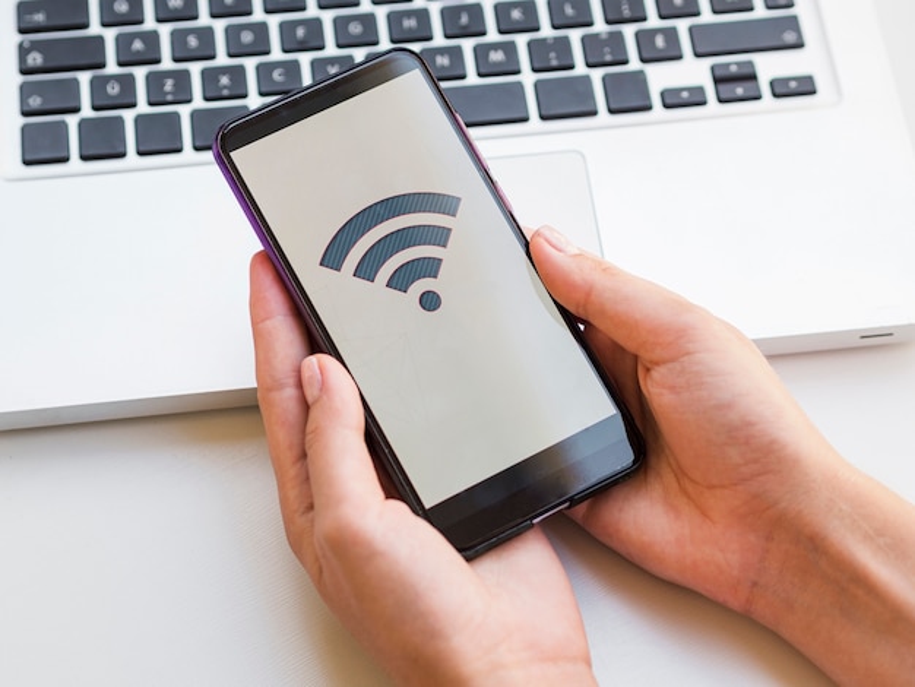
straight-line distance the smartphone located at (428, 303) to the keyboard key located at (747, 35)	0.152 m
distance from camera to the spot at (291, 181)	0.483 m
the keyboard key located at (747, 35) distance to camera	0.535 m
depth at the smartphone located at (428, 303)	0.486 m
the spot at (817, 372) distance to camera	0.528 m
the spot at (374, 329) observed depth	0.484 m
